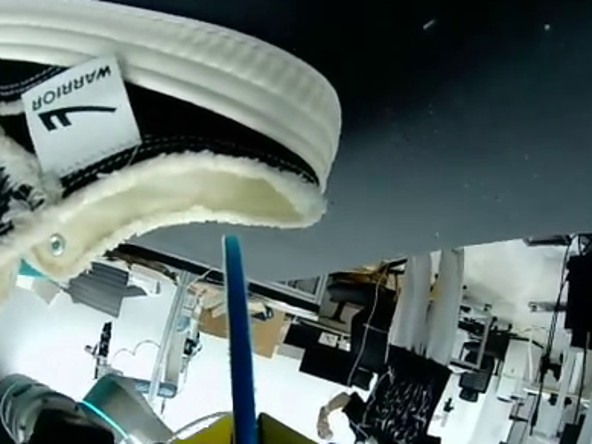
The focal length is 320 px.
Question: Determine whether the point at (483, 437) is positioned at a distance of less than 6000 mm from the camera. Yes or no?
Answer: Yes

Question: What is the distance between the camera and the point at (35, 365)?
Answer: About 2312 mm

Question: I'm trying to figure out if the point at (75, 102) or the point at (267, 236) is closer to the camera. Which?
Answer: The point at (75, 102)

Question: Quick one: depth of the point at (416, 168)?
Answer: About 155 mm

Question: Check whether the distance from the camera to the point at (113, 55) is below 49 mm. Yes or no?
Answer: No

Question: Please tell me the depth of the point at (475, 213) as seen from the camera.
Answer: About 171 mm

